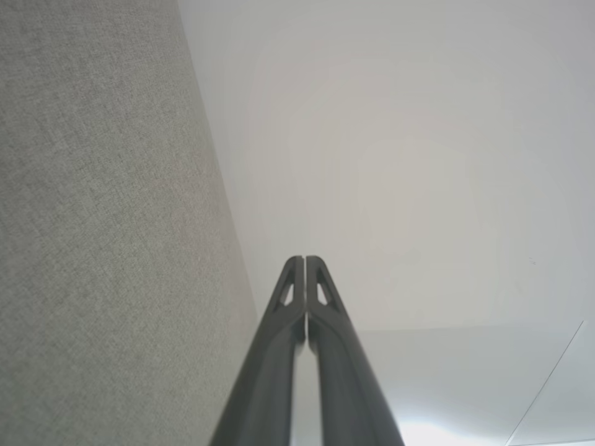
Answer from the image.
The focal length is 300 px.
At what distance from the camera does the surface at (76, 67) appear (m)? 0.176 m
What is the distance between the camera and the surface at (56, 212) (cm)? 15.8 cm
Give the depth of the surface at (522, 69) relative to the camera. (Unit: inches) 16.0 in
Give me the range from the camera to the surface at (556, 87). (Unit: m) 0.407 m
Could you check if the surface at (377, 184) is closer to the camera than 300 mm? no
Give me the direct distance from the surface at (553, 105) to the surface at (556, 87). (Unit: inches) 1.0 in
